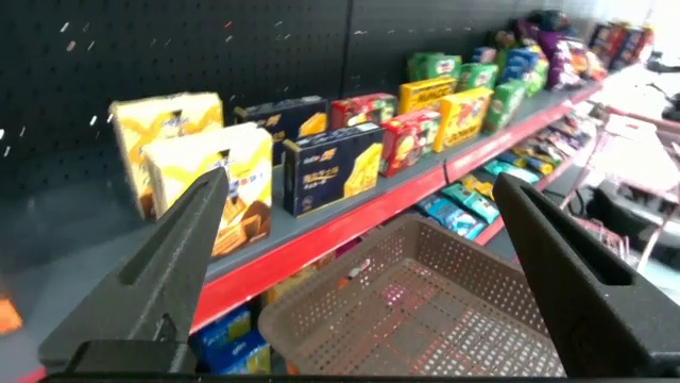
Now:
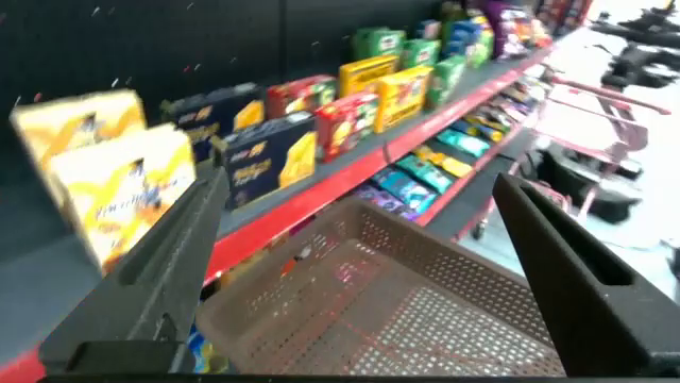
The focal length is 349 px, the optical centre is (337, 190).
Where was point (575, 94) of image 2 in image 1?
[633, 128]
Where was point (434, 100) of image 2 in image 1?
[493, 123]
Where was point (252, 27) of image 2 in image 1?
[318, 45]
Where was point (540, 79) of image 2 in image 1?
[590, 115]
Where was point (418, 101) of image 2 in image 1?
[477, 123]
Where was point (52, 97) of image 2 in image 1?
[142, 96]
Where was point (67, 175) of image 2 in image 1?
[162, 159]
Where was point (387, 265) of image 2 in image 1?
[446, 287]
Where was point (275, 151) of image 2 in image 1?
[343, 159]
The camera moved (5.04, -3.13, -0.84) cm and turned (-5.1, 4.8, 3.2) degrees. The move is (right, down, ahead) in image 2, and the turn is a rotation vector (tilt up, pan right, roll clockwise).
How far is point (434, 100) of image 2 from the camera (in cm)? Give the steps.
Match in image 1: (493, 123)
Lens distortion: small
With the camera's turn undone = (493, 123) rotated by (5.1, -4.8, -3.2) degrees = (457, 85)
Disparity in x = 457 - 434 = 23 px
Pixels from centre = 457 - 337 = 120 px
Depth = (focal length * move right - pixels from centre * move ahead) / disparity = (349 * 5.04 - 120 * (-0.84)) / 23 = (1758.96 - (-100.8)) / 23 = 1859.76 / 23 = 80.9 cm
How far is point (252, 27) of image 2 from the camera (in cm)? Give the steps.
Match in image 1: (318, 45)
Lens distortion: small
With the camera's turn undone = (318, 45) rotated by (5.1, -4.8, -3.2) degrees = (278, 8)
Disparity in x = 278 - 252 = 26 px
Pixels from centre = 278 - 337 = -59 px
Depth = (focal length * move right - pixels from centre * move ahead) / disparity = (349 * 5.04 - (-59) * (-0.84)) / 26 = (1758.96 - 49.56) / 26 = 1709.4 / 26 = 65.7 cm
